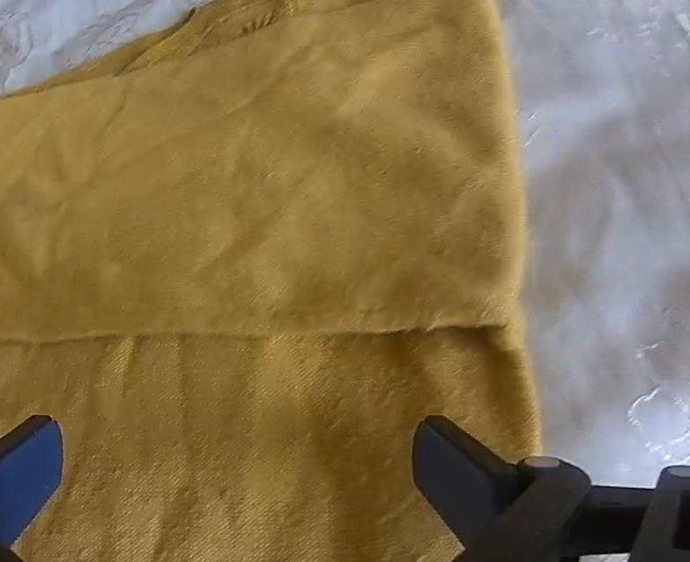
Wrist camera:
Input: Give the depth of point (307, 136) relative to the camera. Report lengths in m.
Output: 0.215 m
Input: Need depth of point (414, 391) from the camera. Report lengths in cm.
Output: 16.9 cm
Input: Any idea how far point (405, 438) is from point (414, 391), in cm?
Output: 1.3 cm
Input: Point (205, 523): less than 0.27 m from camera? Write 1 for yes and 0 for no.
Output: 1
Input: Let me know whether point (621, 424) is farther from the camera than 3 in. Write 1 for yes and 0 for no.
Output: 1
